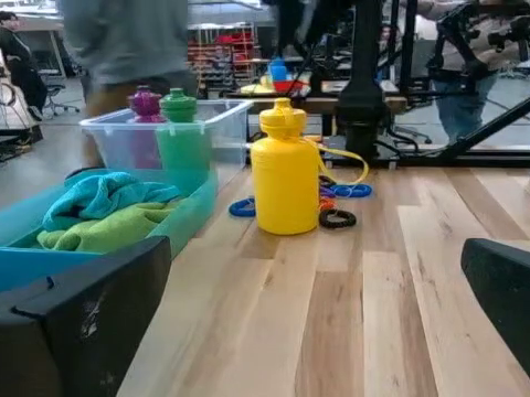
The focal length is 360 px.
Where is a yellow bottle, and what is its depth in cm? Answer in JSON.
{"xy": [284, 156], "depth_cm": 44.8}
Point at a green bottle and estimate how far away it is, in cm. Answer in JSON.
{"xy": [183, 139], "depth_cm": 57.5}
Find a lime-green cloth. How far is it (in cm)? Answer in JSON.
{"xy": [101, 236], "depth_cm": 39.6}
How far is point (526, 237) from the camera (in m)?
0.475
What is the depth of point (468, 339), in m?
0.317
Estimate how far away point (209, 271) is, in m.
0.428
